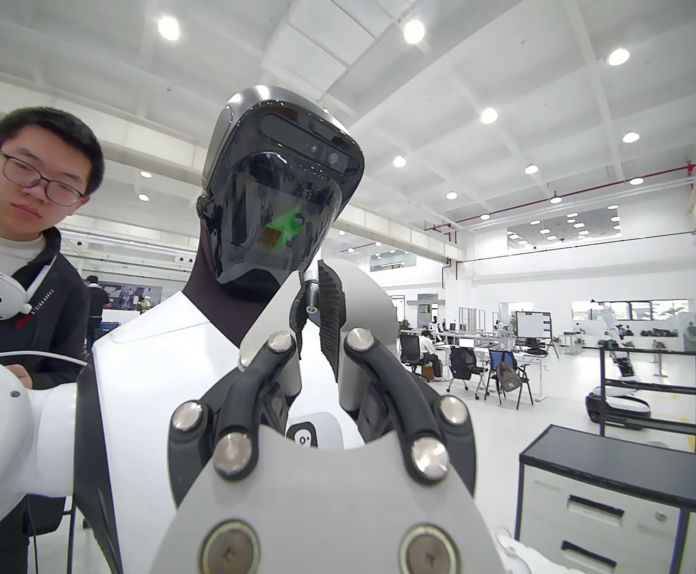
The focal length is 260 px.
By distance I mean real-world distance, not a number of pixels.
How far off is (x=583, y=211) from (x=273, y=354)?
845.4cm

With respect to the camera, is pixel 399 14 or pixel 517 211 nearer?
pixel 399 14

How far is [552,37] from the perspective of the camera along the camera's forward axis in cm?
281.3

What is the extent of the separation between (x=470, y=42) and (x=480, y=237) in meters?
5.379

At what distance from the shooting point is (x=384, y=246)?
7114 millimetres

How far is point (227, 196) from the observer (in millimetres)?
271

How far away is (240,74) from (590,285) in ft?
25.304

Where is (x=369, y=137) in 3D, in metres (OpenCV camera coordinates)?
(0.611, -2.485, 4.508)

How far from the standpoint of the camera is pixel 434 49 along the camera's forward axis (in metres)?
2.981

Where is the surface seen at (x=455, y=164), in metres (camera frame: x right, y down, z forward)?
(2.412, -2.263, 5.045)

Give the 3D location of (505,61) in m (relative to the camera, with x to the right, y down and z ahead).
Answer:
(2.273, -2.870, 3.158)

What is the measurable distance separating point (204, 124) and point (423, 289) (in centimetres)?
595.2

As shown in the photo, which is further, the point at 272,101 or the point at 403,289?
the point at 403,289

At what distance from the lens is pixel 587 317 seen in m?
5.206

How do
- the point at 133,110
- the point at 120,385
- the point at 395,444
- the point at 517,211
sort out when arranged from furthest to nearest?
1. the point at 517,211
2. the point at 133,110
3. the point at 120,385
4. the point at 395,444

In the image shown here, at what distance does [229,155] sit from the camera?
24.8 centimetres

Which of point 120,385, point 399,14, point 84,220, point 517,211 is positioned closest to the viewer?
point 120,385

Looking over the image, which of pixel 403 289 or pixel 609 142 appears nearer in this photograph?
pixel 609 142

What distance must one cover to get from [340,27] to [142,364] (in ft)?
12.694

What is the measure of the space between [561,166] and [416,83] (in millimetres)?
3834

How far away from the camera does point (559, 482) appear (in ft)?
2.009

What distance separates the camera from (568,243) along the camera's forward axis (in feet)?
19.437

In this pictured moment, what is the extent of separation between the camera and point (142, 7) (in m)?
2.568
